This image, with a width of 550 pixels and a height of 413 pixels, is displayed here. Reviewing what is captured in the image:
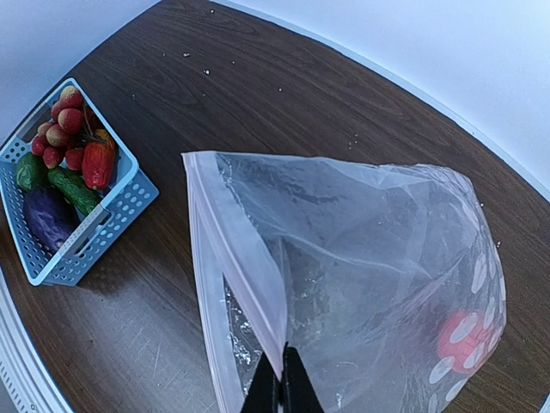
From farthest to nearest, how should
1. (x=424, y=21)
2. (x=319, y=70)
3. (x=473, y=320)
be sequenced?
(x=319, y=70), (x=424, y=21), (x=473, y=320)

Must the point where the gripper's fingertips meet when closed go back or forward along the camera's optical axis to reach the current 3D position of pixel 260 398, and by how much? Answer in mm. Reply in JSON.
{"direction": "back", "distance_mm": 29}

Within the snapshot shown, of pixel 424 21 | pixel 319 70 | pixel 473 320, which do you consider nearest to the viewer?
pixel 473 320

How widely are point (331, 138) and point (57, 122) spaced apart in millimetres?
414

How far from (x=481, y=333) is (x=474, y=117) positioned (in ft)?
1.041

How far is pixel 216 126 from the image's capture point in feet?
1.339

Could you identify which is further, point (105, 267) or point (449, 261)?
point (105, 267)

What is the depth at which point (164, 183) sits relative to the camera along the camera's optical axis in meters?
0.380

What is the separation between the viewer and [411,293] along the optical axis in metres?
0.306

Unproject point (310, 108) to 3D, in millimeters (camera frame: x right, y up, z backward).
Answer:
(45, 139, -407)

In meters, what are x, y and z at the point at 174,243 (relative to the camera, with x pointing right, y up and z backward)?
(-0.131, -0.049, -0.348)

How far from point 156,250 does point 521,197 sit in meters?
0.521

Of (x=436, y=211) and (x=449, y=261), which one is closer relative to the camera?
(x=449, y=261)

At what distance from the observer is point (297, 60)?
0.447m

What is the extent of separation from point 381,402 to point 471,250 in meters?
0.214

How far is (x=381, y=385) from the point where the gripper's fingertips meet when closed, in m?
0.262

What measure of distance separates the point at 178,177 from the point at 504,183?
18.54 inches

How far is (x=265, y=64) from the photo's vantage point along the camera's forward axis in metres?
0.449

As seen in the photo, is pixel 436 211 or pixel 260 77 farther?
pixel 260 77

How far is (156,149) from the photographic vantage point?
0.404 meters

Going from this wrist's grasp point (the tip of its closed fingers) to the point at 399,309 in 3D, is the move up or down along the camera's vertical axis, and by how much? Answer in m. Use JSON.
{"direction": "down", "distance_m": 0.066}

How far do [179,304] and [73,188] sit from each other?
0.223m

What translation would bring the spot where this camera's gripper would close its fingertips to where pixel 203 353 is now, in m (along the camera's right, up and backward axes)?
(-0.089, -0.115, -0.205)

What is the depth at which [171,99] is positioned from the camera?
1.440 feet

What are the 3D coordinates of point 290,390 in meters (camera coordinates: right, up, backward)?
(0.003, -0.049, -0.066)

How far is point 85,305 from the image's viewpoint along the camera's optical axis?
32.5cm

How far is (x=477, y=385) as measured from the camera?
0.822 feet
